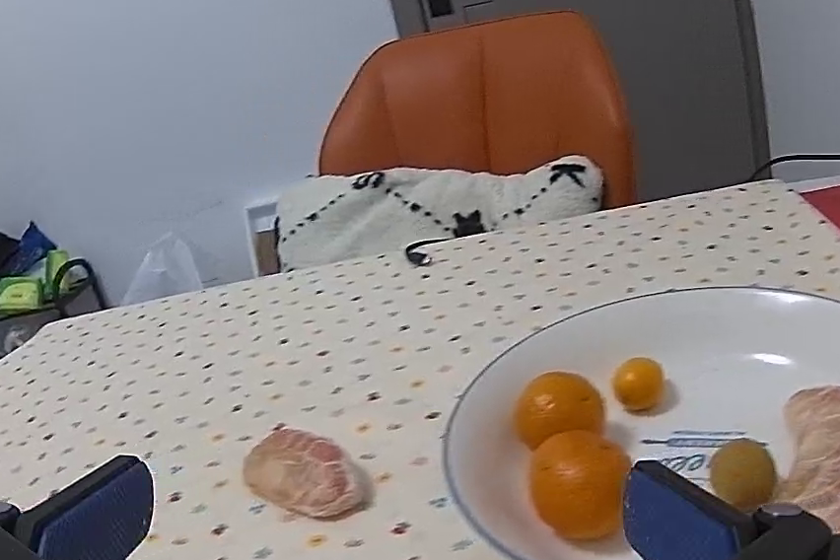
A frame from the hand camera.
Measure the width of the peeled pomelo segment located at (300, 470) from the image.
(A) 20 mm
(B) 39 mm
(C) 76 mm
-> (B) 39 mm
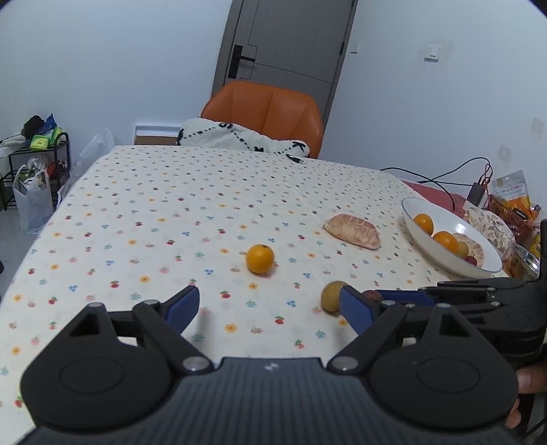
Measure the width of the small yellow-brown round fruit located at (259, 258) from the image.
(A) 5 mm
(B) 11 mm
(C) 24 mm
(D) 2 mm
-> (C) 24 mm
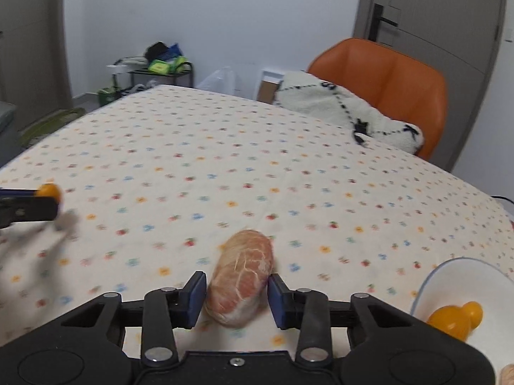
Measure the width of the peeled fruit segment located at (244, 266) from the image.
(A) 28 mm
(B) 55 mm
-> (A) 28 mm
